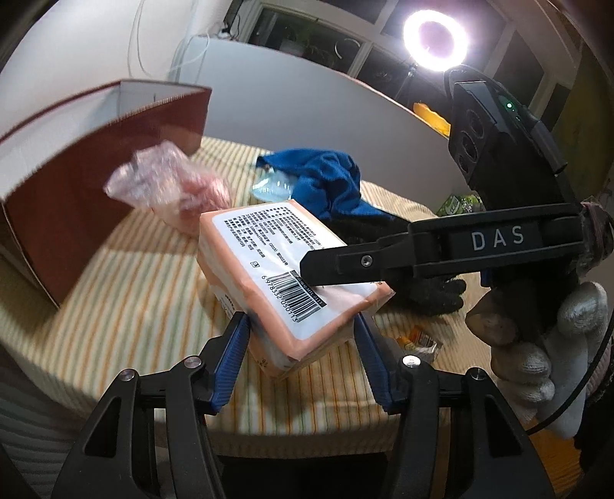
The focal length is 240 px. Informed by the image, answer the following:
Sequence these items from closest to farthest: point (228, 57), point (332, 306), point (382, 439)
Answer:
point (332, 306)
point (382, 439)
point (228, 57)

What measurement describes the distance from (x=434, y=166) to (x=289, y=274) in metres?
0.92

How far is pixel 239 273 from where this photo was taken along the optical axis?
0.395 feet

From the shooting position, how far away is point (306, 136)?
27.42 inches

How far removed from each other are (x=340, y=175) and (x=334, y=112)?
0.51 metres

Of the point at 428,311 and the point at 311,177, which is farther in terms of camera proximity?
the point at 311,177

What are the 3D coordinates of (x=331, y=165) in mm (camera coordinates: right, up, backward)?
(37, 116, -293)

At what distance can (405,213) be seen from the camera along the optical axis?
0.44 m

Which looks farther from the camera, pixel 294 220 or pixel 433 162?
pixel 433 162

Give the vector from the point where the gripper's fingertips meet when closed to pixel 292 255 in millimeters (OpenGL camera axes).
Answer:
(-6, 34, -8)

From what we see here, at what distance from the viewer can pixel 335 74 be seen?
0.55 metres

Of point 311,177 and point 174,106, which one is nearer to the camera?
point 174,106

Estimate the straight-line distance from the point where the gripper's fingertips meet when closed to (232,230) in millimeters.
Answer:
65

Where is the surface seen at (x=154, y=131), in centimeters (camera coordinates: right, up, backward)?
(-14.6, 11.9, -17.4)

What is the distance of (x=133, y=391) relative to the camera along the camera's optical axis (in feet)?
0.17

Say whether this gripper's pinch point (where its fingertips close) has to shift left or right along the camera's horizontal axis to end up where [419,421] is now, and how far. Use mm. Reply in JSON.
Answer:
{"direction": "right", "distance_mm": 32}

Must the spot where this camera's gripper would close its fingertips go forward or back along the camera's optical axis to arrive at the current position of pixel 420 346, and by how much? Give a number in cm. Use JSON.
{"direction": "forward", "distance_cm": 6.5}

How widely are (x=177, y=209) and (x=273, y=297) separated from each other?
0.383 feet

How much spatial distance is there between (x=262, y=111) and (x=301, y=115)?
12.0cm

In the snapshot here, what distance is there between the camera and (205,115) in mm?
280

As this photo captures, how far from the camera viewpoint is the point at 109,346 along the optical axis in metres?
0.11

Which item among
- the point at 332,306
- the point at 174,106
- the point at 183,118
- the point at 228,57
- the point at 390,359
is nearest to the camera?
the point at 390,359

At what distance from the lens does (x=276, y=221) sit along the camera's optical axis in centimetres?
15.5

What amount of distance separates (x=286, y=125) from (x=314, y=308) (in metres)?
0.70

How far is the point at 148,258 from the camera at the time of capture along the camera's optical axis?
0.562ft

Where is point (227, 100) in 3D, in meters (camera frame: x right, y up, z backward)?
(-0.229, 0.467, -0.582)
